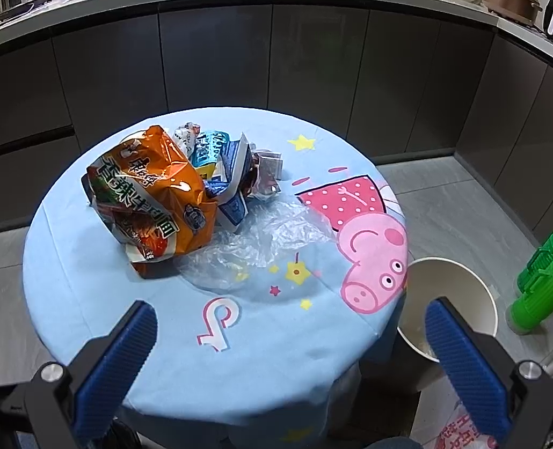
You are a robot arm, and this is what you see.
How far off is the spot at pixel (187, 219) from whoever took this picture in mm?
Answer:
351 mm
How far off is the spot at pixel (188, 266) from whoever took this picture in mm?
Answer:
364 mm
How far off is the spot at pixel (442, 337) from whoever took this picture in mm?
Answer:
95 mm
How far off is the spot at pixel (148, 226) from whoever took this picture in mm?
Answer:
356 mm
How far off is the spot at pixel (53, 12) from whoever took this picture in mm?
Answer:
620 mm
